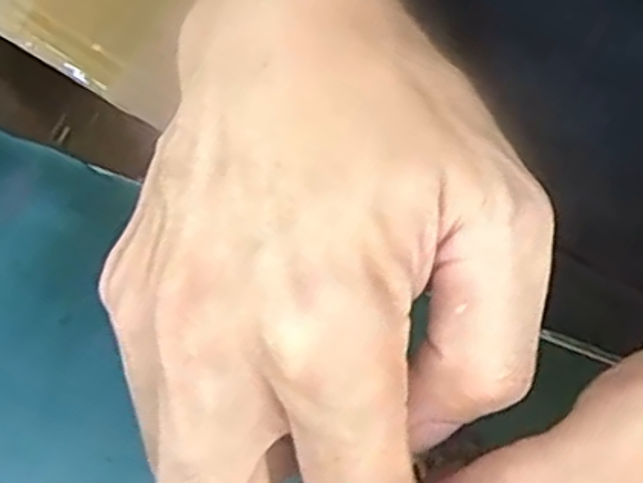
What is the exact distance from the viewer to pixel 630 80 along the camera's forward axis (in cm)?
32.1

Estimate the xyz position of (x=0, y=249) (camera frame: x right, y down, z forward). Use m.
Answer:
(-0.138, 0.003, 0.395)

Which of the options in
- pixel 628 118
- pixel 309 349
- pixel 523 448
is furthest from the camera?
pixel 628 118

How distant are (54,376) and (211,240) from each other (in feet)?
0.690

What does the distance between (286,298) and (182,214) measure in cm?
3.7

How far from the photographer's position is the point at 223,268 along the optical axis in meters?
0.174

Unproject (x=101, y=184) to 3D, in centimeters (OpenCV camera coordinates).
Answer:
(-9.6, -2.6, 39.7)

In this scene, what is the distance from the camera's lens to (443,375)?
0.584ft

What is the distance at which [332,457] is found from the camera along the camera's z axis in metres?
0.167

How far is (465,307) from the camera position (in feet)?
0.580

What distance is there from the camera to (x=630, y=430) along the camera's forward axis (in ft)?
0.574

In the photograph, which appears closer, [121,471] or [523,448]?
[523,448]

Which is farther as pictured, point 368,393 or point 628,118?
point 628,118

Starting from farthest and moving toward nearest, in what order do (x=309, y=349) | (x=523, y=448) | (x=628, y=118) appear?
(x=628, y=118)
(x=523, y=448)
(x=309, y=349)

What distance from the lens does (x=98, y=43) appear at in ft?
1.352

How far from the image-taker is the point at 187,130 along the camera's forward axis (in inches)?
7.97

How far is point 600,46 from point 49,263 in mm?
244

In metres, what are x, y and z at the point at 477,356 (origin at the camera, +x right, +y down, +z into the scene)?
(0.032, 0.023, 0.175)

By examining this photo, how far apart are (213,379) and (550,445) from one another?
0.229 feet

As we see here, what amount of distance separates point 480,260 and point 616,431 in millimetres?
44

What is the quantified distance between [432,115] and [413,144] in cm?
1.0

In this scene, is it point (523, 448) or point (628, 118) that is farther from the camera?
point (628, 118)

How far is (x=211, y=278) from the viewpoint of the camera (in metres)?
0.175
